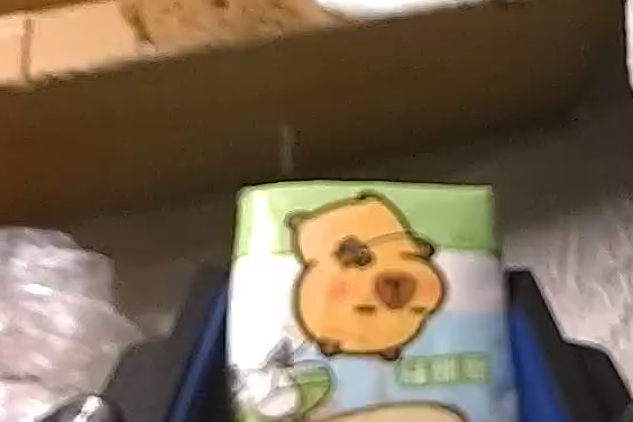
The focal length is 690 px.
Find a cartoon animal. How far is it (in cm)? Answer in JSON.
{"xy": [368, 285], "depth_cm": 10.6}
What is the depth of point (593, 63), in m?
0.221
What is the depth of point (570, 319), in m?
0.188
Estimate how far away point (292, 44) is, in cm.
16.5
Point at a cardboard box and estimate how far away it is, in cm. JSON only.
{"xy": [38, 93], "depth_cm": 14.9}
